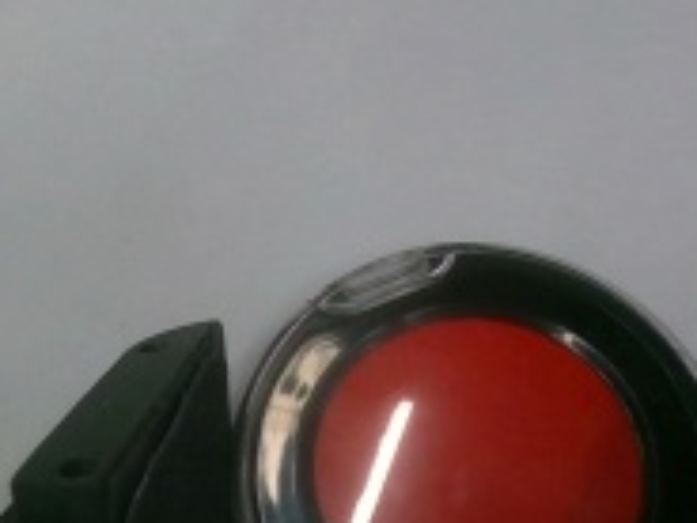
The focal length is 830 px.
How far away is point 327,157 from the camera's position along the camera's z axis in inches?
5.52

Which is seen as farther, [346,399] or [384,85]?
[384,85]

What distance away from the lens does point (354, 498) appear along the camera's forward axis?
0.271 feet

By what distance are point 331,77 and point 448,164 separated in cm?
2.8

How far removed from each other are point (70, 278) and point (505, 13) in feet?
0.310

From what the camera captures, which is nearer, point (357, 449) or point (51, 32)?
point (357, 449)

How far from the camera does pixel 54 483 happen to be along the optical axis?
0.065 m

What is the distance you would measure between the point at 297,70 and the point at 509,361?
0.081 metres

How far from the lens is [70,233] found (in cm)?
13.1

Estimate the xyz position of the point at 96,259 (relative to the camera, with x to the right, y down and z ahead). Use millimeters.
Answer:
(-38, 0, 128)

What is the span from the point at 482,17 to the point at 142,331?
0.291ft

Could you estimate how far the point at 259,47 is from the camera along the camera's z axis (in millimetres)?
154

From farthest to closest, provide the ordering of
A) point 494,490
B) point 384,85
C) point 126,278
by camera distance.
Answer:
point 384,85, point 126,278, point 494,490

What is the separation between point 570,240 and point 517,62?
0.132 ft

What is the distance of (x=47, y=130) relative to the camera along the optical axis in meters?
0.142

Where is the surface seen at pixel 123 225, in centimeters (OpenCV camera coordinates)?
(-3.5, -0.5, 13.2)

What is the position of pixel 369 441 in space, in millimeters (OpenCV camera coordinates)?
(2, 19, 86)

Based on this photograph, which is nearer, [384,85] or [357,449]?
[357,449]

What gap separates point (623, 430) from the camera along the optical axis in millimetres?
86

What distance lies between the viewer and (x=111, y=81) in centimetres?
14.9

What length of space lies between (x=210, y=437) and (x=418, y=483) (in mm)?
23

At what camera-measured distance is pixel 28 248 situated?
0.424ft

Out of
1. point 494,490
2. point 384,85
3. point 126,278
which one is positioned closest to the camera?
point 494,490
